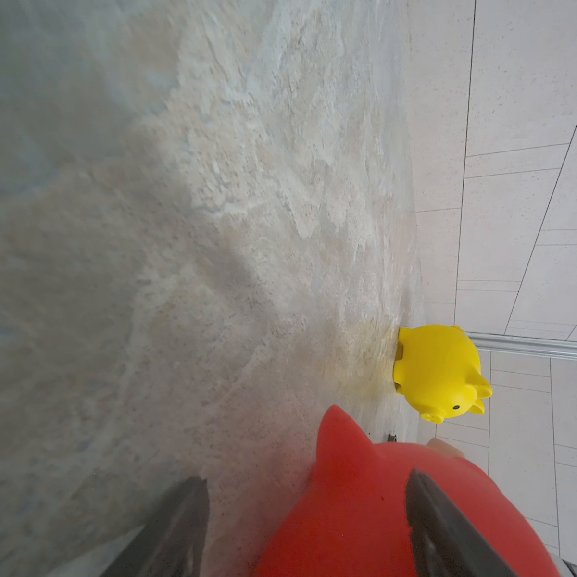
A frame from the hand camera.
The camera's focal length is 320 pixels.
Along the gripper's pointing direction, how far is the fingertip plane from the yellow piggy bank near (441,383) (mm)? Number only. 237
How much left-right adjustment before the fingers are lined up with the yellow piggy bank near (441,383) (mm)? right 159
